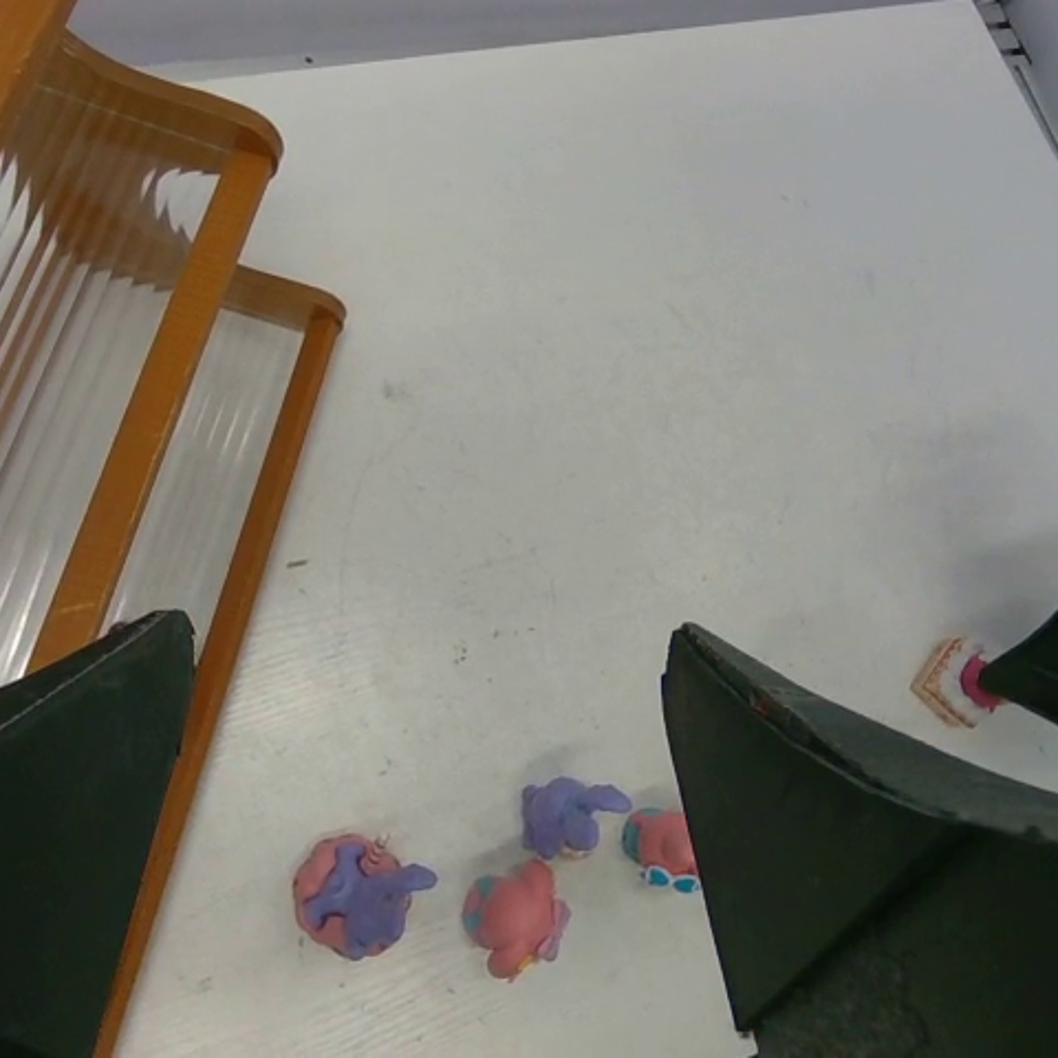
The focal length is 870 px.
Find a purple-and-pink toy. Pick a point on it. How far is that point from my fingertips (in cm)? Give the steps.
Where the fingertips would meet: pixel (424, 638), depth ≈ 14.9 cm
Purple-and-pink toy: pixel (558, 810), depth ≈ 45.6 cm
Ahead = object depth - fingertip depth = 45.6 - 14.9 = 30.7 cm
Right of the fingertips ≈ 6.0 cm
Down from the fingertips ≈ 12.6 cm
Distance = sqrt(ahead^2 + right^2 + down^2) = sqrt(30.7^2 + 6.0^2 + 12.6^2) = 33.7 cm
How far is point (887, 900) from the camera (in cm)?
7.1
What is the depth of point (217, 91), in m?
0.610
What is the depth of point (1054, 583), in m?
0.615
